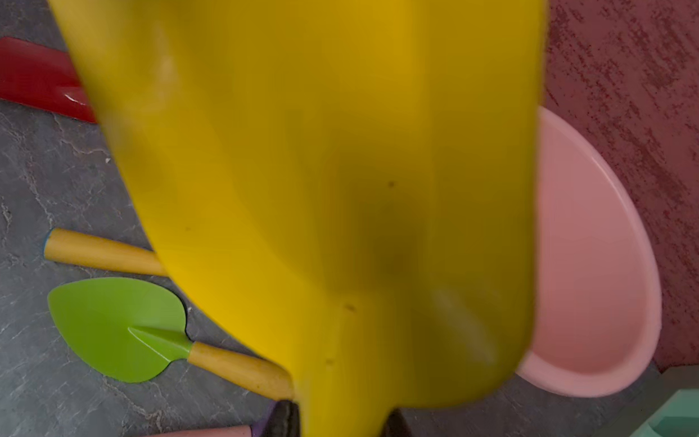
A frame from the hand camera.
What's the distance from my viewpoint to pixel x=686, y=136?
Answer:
roughly 46.7 centimetres
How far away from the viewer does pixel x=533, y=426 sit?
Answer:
roughly 43.6 centimetres
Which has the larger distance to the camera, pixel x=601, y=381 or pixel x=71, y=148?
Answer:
pixel x=71, y=148
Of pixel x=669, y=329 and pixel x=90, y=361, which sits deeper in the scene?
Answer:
pixel x=669, y=329
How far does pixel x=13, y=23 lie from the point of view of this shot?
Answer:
roughly 35.6 centimetres
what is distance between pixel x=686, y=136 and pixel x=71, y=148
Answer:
roughly 67.4 centimetres
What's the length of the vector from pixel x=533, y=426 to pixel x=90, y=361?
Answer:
roughly 44.3 centimetres
